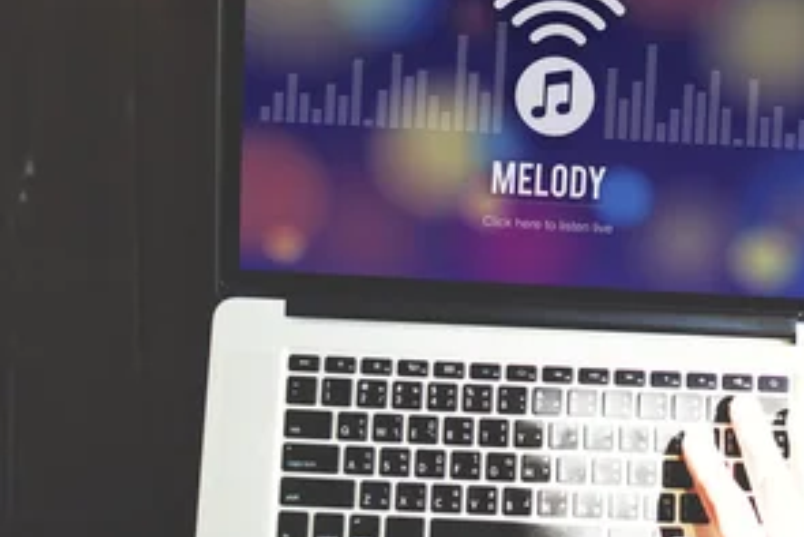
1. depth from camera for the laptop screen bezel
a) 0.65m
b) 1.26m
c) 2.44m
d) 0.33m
b
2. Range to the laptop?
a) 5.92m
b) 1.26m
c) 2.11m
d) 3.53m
b
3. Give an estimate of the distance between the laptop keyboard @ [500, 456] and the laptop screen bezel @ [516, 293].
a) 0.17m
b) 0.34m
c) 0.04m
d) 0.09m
d
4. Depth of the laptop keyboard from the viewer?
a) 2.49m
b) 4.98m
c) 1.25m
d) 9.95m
c
